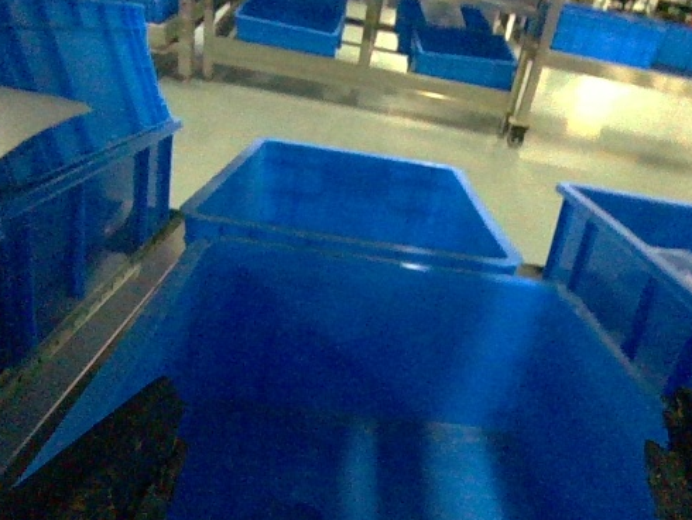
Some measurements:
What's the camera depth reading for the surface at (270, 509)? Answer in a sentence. The surface at (270, 509) appears at a camera distance of 42.1 centimetres.
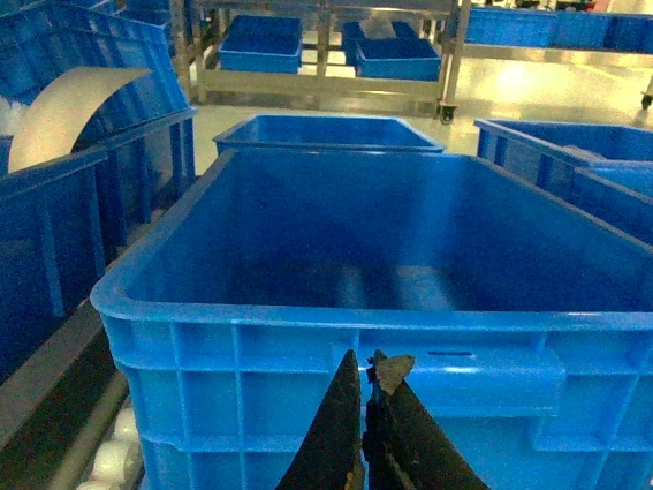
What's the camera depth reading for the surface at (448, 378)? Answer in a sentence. The surface at (448, 378) appears at a camera distance of 19.8 centimetres.
